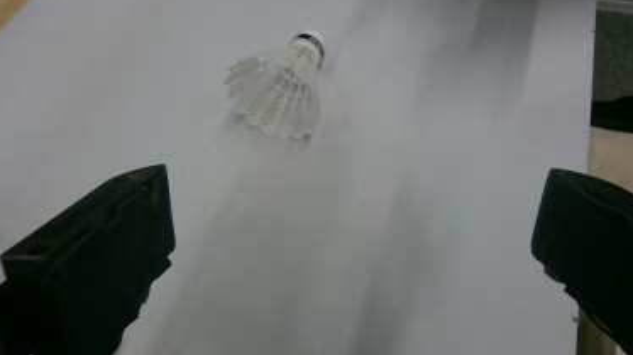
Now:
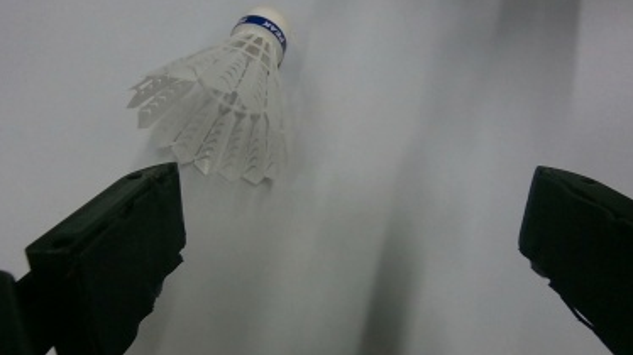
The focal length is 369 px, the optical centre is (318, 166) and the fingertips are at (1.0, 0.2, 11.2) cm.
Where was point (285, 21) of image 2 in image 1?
[323, 37]
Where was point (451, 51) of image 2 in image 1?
[439, 59]
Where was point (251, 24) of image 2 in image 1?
[301, 39]
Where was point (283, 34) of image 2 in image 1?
[322, 45]
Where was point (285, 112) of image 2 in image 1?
[321, 96]
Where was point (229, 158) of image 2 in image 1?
[282, 124]
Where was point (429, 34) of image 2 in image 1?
[424, 46]
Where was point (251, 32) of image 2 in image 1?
[301, 44]
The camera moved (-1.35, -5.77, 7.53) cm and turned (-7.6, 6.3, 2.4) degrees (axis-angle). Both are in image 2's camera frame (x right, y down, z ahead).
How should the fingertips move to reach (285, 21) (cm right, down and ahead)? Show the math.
In image 1: (323, 37)
Lens distortion: small
With the camera's turn undone = (323, 37) rotated by (7.6, -6.3, -2.4) degrees = (275, -21)
Parallax in y = -21 - 21 = -42 px
Pixels from centre = -21 - 166 = -187 px
Depth = (focal length * move down - pixels from centre * move ahead) / parallax = (369 * (-5.77) - (-187) * 7.53) / (-42) = (-2129.13 - (-1408.11)) / (-42) = -721.02 / (-42) = 17.2 cm
Right of the camera = (x - centre x) * depth / focal length = (285 - 318) * 17.2 / 369 = -1.5 cm
Down from the camera = (y - centre y) * depth / focal length = (21 - 166) * 17.2 / 369 = -6.8 cm
From the fingertips = (right, down, depth) - fingertips = (-1.5, -6.8, 17.2) - (1.0, 0.2, 11.2) = (-2.5, -7.0, 6.0) cm
Between the fingers? no
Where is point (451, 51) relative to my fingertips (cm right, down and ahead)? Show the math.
In image 1: (439, 59)
Lens distortion: small
With the camera's turn undone = (439, 59) rotated by (7.6, -6.3, -2.4) degrees = (395, 3)
Parallax in x = 395 - 451 = -56 px
Pixels from centre = 395 - 318 = 77 px
Depth = (focal length * move right - pixels from centre * move ahead) / parallax = (369 * (-1.35) - 77 * 7.53) / (-56) = (-498.15 - 579.81) / (-56) = -1077.96 / (-56) = 19.2 cm
Right of the camera = (x - centre x) * depth / focal length = (451 - 318) * 19.2 / 369 = 6.9 cm
Down from the camera = (y - centre y) * depth / focal length = (51 - 166) * 19.2 / 369 = -6.0 cm
From the fingertips = (right, down, depth) - fingertips = (6.9, -6.0, 19.2) - (1.0, 0.2, 11.2) = (5.9, -6.2, 8.0) cm
Between the fingers? no
